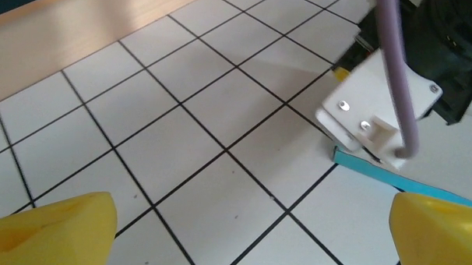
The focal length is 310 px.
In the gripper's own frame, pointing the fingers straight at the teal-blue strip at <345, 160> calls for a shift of 10 cm right and 14 cm down.
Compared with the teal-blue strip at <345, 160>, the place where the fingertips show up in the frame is lower.
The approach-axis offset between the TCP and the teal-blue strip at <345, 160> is 20 cm.
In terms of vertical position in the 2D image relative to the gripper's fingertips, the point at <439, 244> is further down.
